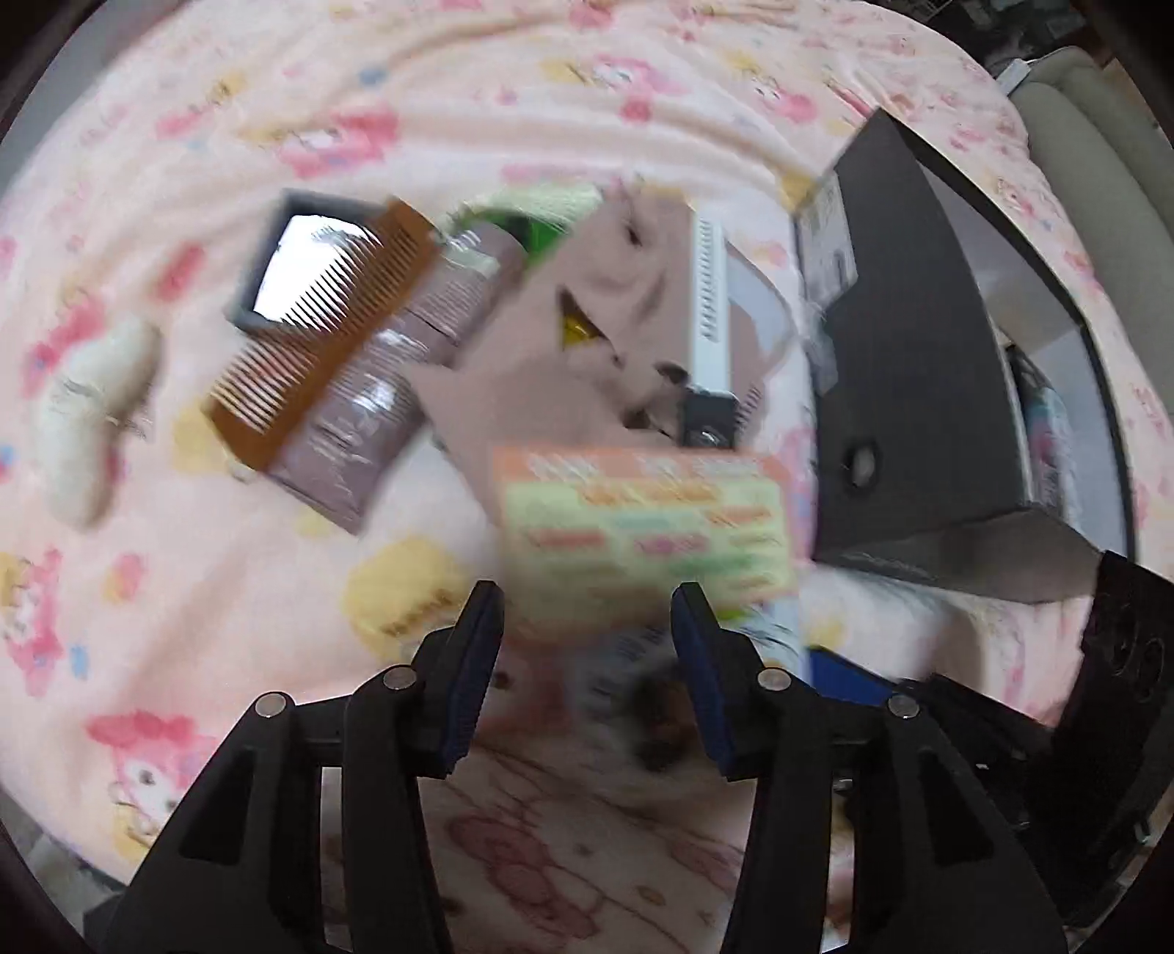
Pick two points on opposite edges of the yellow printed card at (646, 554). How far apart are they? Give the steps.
Physical size ≈ 5.2 cm
Opposite edges: (636, 450), (653, 624)
Size in the image = √((653 − 636)² + (624 − 450)²) = 175 px
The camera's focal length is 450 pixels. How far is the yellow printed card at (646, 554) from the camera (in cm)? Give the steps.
Depth = focal length × physical size / size in the image = 450 × 5.2 / 175 = 13.4 cm
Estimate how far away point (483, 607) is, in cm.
10.3
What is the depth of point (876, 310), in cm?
13.9
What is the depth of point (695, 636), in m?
0.095
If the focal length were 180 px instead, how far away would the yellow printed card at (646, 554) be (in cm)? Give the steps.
Depth = focal length × physical size / size in the image = 180 × 5.2 / 175 = 5.3 cm
